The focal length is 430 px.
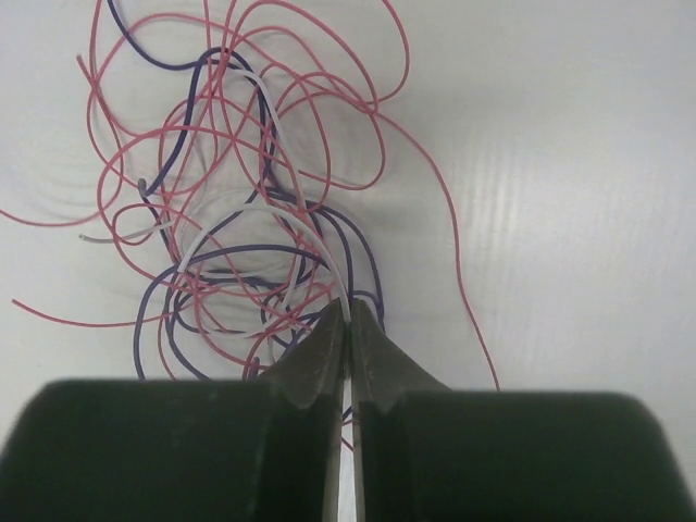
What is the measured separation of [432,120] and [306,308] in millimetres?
96

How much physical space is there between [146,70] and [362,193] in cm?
11.0

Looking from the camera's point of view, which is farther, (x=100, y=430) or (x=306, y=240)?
(x=306, y=240)

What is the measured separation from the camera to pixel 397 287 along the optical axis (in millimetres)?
186

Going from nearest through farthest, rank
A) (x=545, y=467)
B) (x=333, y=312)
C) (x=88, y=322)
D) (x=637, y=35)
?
(x=545, y=467)
(x=333, y=312)
(x=637, y=35)
(x=88, y=322)

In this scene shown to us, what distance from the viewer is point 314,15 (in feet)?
0.568

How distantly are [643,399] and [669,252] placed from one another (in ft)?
0.208

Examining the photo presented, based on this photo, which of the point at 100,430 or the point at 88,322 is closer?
the point at 100,430

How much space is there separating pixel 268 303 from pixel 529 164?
126 millimetres

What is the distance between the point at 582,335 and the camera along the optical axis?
178 mm

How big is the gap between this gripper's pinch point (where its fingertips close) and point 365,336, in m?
0.043

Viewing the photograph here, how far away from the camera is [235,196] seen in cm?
18.8

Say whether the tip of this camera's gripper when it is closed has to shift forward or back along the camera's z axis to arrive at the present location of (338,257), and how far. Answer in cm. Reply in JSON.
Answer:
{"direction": "forward", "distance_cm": 3.6}

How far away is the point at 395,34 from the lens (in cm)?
17.0

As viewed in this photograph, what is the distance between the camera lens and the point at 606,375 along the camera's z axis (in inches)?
7.06

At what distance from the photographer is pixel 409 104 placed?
173 millimetres

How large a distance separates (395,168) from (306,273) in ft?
0.195

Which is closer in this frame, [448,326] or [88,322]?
[448,326]

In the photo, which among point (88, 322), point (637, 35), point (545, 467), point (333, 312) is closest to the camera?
point (545, 467)

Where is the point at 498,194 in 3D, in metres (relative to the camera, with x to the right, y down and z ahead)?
(0.060, -0.027, 0.174)

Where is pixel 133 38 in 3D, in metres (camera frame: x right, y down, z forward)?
(-0.096, -0.097, 0.184)

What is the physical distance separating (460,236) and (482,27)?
8.2cm

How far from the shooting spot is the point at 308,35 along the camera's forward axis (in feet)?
0.572

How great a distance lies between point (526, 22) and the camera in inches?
6.42

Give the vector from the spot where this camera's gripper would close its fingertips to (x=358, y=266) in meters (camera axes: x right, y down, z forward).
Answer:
(0.004, -0.015, 0.037)

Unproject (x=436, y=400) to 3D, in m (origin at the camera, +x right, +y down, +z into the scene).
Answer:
(0.006, 0.011, 0.032)

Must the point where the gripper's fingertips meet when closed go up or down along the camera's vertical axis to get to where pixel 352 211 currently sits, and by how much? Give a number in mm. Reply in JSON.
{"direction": "up", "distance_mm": 38}
